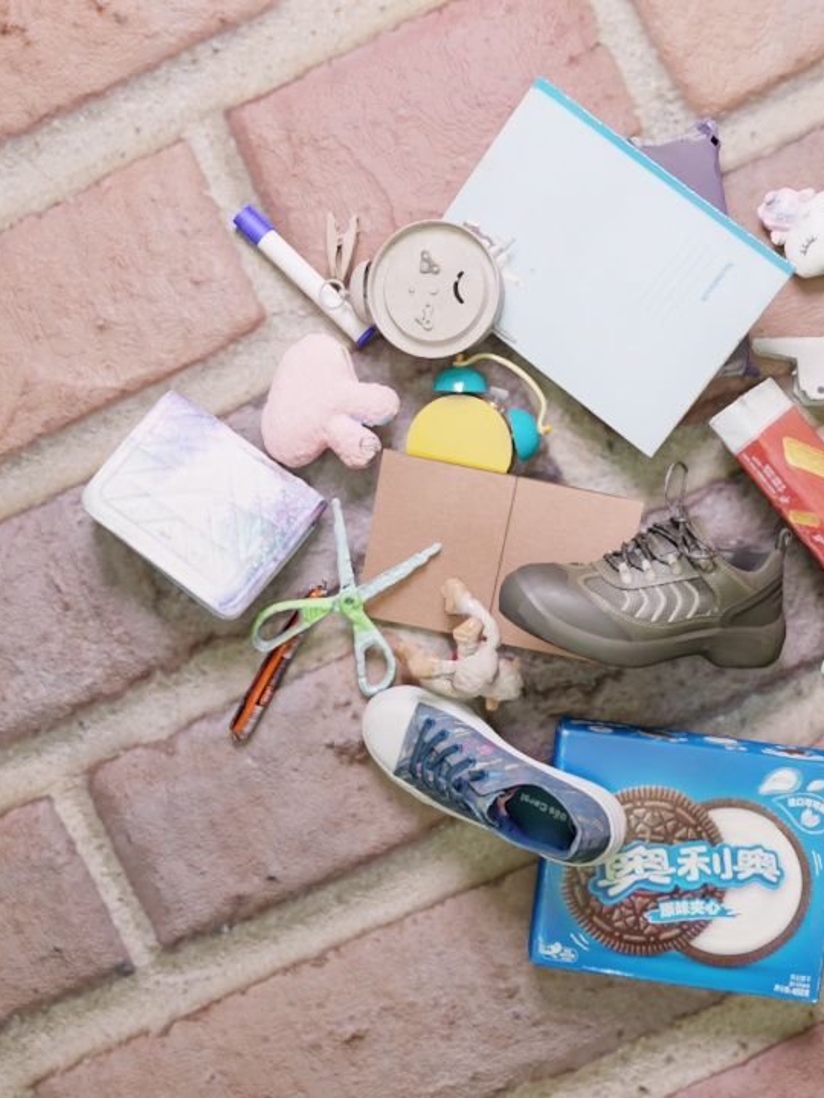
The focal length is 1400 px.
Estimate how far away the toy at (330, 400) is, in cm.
111.2
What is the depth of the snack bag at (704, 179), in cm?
110.3
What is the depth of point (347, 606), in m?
1.11
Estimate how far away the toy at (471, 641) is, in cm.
112.1
